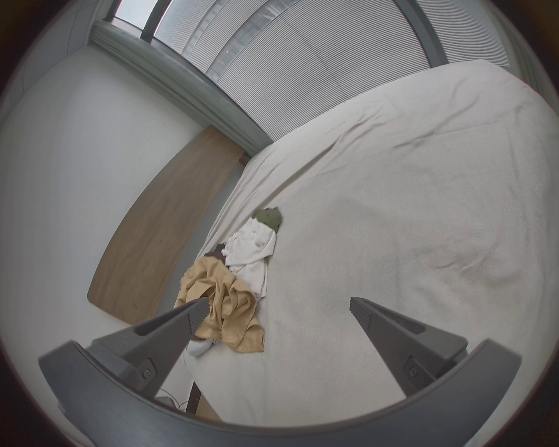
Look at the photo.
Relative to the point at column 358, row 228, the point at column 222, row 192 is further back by 81.2 centimeters.
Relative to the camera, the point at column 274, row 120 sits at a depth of 104.6 centimeters.
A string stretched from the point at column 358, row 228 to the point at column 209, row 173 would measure 104.9 centimeters.
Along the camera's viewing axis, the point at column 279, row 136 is 114.7 centimeters out.
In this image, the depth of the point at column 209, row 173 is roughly 100.2 centimeters.
